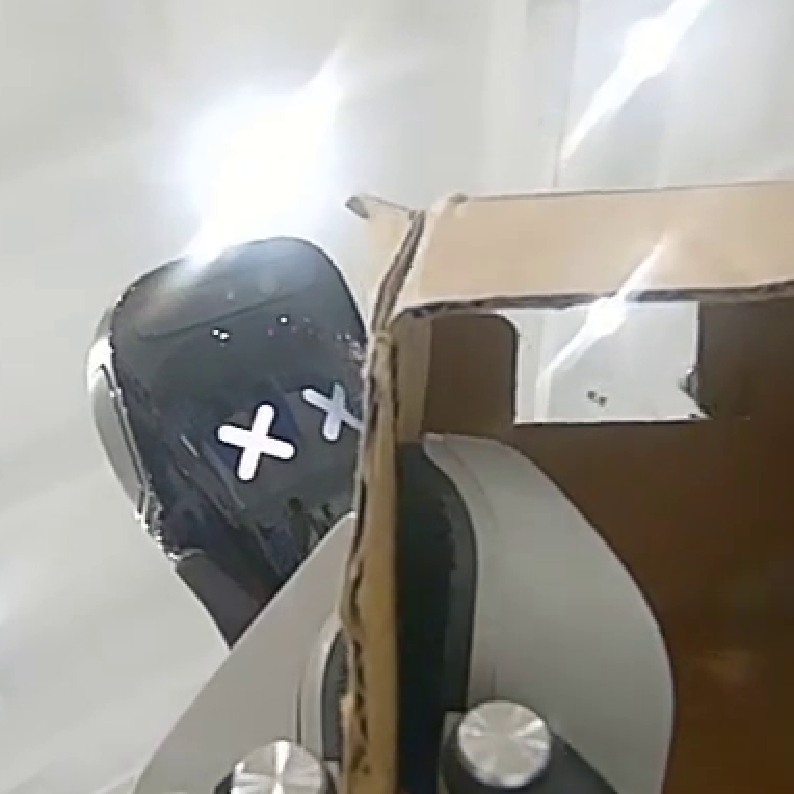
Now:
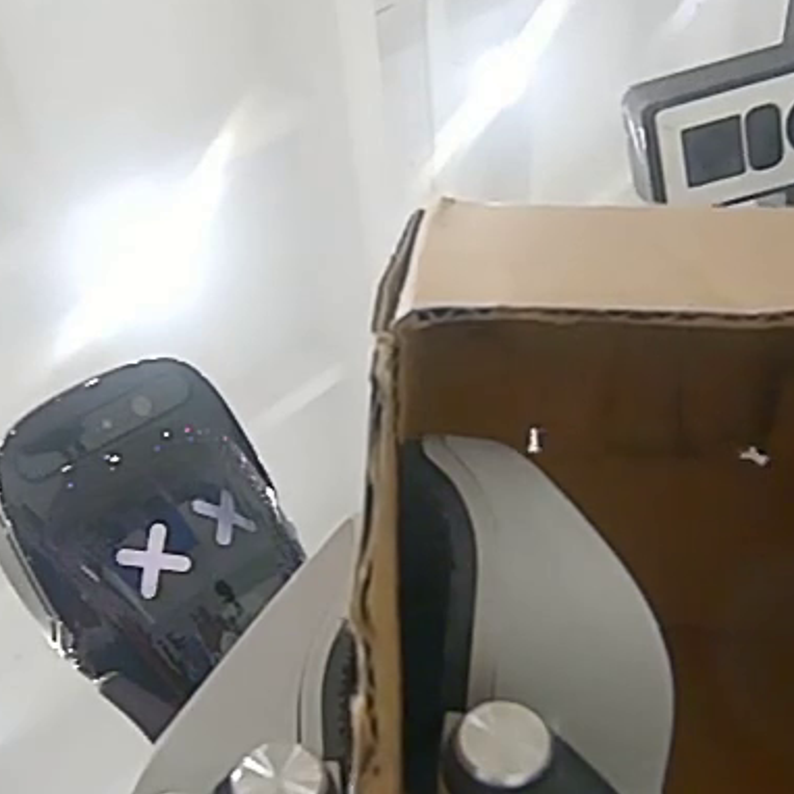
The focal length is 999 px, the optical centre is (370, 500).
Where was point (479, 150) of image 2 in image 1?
[616, 123]
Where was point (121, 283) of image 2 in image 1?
[231, 191]
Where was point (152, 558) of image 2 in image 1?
[255, 439]
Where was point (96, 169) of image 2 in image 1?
[225, 82]
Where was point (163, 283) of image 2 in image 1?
[272, 208]
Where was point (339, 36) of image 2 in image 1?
out of view
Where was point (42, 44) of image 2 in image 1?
out of view
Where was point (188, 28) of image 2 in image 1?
out of view
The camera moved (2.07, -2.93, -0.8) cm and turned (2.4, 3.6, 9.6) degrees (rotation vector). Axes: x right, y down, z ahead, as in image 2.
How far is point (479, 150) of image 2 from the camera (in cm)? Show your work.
Same point in image 1: (616, 123)
Lens distortion: small
With the camera's turn undone = (616, 123) rotated by (-2.4, -3.6, -9.6) degrees = (487, 144)
Parallax in x = 487 - 479 = 8 px, too small to triangulate
Estimated depth ≈ 461.7 cm
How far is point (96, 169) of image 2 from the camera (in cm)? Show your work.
Same point in image 1: (225, 82)
Lens distortion: small
With the camera's turn undone = (225, 82) rotated by (-2.4, -3.6, -9.6) degrees = (99, 160)
Parallax in y = 160 - 169 = -9 px, too small to triangulate
Estimated depth ≈ 374.8 cm
